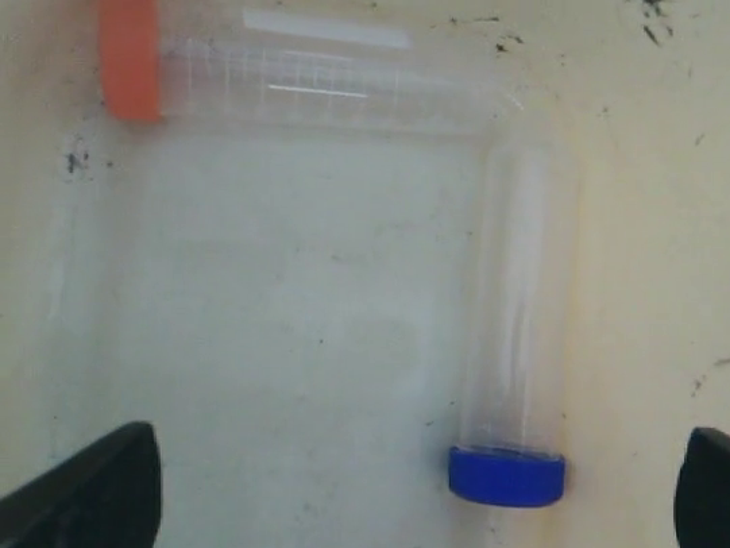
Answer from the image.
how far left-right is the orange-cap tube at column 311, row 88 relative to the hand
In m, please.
0.032 m left.

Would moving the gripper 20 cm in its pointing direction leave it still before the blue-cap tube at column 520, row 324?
No.

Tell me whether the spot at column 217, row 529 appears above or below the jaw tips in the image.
Below.

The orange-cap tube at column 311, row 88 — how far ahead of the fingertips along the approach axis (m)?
0.099 m.

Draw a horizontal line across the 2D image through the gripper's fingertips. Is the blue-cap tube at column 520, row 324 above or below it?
Above.

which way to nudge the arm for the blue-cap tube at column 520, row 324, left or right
Right.

